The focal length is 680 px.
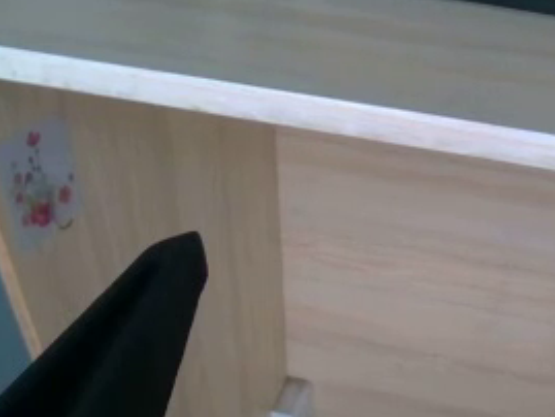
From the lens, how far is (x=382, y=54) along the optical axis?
1.249 ft

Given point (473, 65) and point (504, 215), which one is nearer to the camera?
point (473, 65)

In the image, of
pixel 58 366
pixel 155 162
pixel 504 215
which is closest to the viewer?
pixel 58 366

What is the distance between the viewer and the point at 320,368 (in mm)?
1040

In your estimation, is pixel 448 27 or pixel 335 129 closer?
pixel 335 129

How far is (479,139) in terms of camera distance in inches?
12.37

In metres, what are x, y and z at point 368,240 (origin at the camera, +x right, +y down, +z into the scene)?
(0.119, 0.045, 0.889)

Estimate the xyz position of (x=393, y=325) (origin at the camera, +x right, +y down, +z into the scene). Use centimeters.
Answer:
(16.4, 17.0, 94.8)

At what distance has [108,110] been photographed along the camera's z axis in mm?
568

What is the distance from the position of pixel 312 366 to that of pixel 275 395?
72mm

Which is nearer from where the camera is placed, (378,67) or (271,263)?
(378,67)

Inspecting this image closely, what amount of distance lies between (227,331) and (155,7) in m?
0.47

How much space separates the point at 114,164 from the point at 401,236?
408 mm

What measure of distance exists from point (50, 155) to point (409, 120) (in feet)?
0.99

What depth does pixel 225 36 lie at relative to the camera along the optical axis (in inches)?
15.87

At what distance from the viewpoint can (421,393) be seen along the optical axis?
1004 mm

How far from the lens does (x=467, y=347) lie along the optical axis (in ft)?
3.04

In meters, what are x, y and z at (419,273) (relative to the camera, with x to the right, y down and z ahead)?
(0.190, 0.089, 0.889)

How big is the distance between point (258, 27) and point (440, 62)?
0.364 ft

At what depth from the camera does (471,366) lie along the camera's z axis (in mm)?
944

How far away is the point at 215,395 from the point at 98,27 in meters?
0.53

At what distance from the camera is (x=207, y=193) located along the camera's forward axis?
726mm

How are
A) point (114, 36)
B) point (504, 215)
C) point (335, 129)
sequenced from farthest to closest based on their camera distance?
point (504, 215) > point (114, 36) > point (335, 129)
